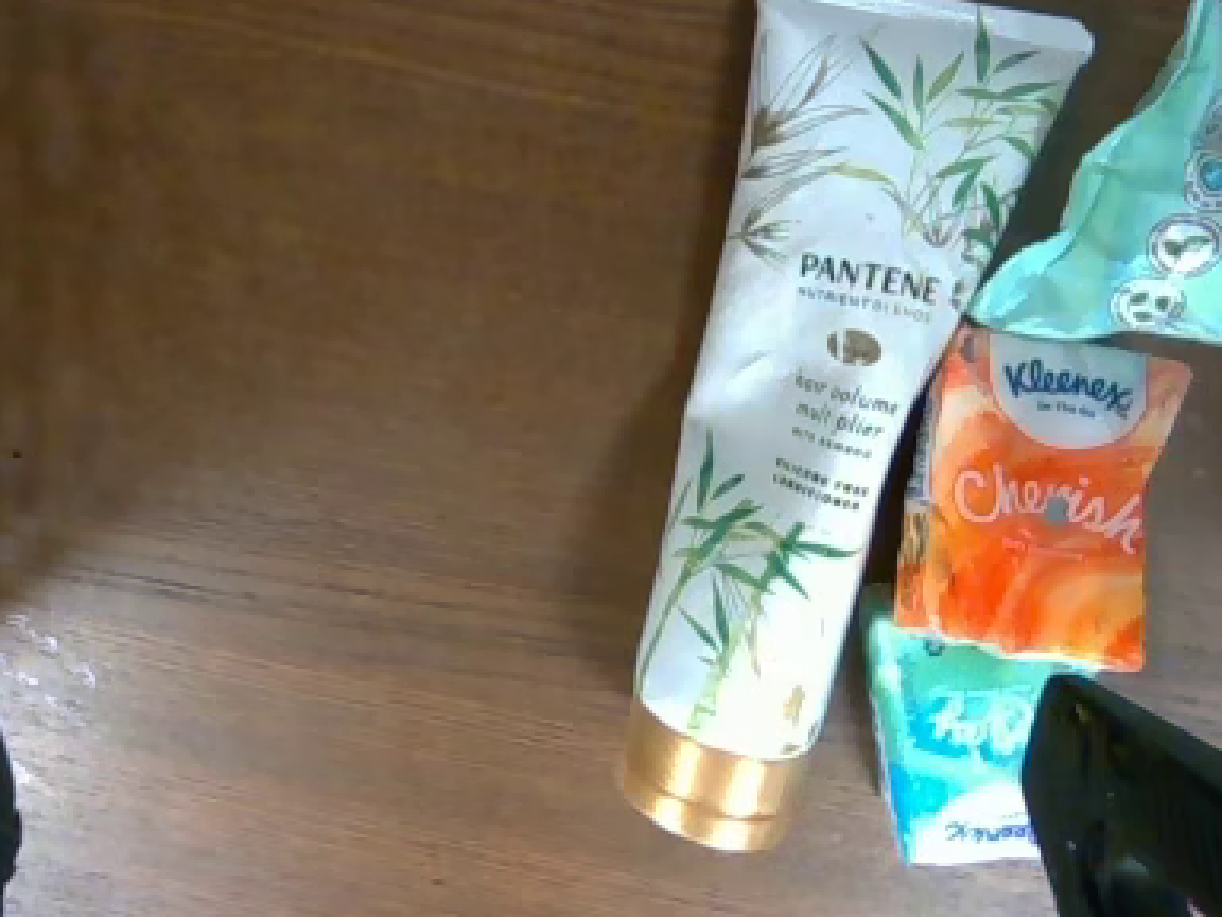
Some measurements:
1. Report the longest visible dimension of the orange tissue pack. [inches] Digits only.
2.9
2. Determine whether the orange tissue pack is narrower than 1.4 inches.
No.
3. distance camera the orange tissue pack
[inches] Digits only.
9.4
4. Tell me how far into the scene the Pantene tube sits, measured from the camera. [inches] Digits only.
9.2
